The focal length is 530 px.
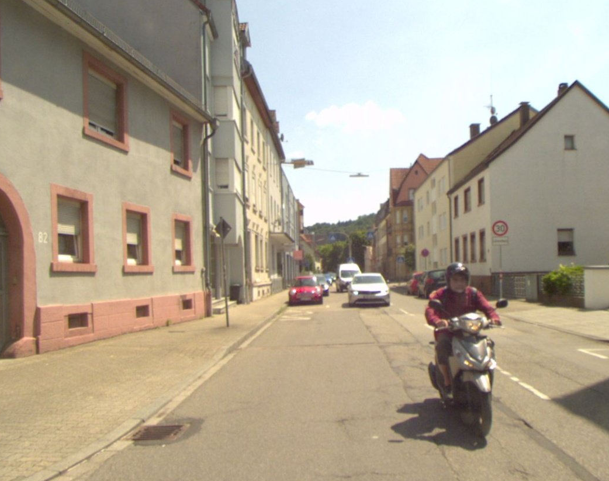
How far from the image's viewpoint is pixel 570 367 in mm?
8369

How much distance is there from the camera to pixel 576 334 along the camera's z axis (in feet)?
40.1

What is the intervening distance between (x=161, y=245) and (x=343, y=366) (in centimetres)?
791

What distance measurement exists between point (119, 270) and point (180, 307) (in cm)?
318

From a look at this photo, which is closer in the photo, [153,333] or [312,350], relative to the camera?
[312,350]

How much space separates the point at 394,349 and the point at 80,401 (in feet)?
19.8

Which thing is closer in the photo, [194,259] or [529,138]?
[194,259]

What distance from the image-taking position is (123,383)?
8233mm

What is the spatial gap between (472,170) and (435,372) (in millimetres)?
29198

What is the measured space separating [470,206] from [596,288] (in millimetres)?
17302

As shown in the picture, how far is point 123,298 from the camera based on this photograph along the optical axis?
13098 millimetres

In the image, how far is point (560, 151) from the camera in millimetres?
27876

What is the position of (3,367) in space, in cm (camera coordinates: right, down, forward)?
(-525, 227, 959)

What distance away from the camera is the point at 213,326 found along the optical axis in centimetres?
1562

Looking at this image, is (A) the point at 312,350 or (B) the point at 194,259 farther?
(B) the point at 194,259

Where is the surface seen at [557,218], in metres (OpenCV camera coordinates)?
(13.59, -1.14, 27.67)

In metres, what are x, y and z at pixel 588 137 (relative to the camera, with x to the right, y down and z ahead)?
(15.22, -5.42, 27.91)

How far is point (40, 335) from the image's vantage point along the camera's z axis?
33.5 feet

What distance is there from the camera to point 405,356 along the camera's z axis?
9.74 m

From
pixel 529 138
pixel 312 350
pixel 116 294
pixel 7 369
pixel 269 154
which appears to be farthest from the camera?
pixel 269 154

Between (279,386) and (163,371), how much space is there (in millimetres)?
2507

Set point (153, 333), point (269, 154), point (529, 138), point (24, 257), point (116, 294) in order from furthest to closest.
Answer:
point (269, 154) > point (529, 138) > point (153, 333) > point (116, 294) > point (24, 257)

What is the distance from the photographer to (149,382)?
8.42 metres
